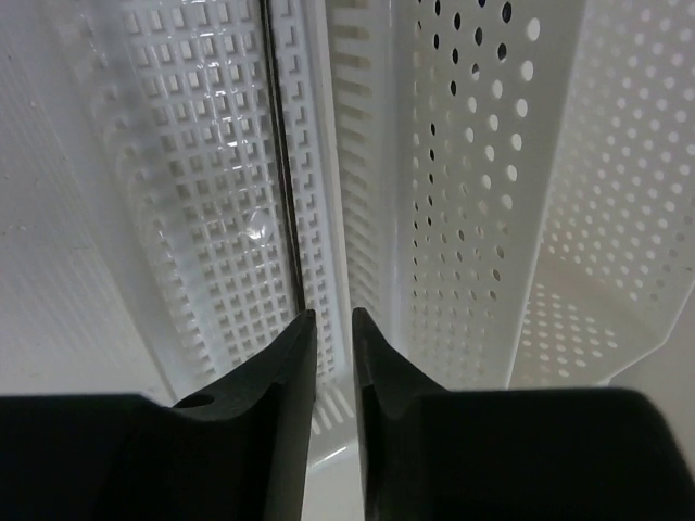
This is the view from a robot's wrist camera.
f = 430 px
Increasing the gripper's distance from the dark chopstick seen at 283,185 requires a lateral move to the right.
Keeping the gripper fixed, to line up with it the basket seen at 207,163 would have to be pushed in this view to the right.
